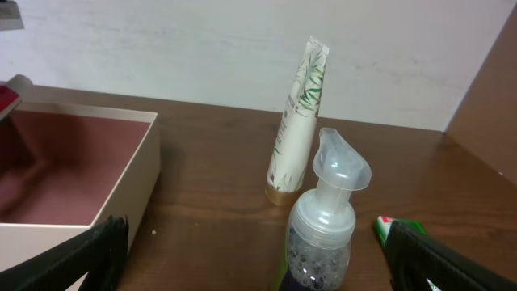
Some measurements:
With only the camera's flash as light, would the white leaf-printed tube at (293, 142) receive more flash light than the bottle at (321, 218)?
A. no
B. yes
-> A.
Are both of these false from the camera's view: 'the white leaf-printed tube is left of the gripper' and 'the gripper is right of the white leaf-printed tube'?
A. no
B. yes
-> B.
If the bottle at (321, 218) were put where the white leaf-printed tube is and the white leaf-printed tube where the bottle at (321, 218) is, would the white leaf-printed tube be moving toward the camera?
A. no
B. yes
-> B.
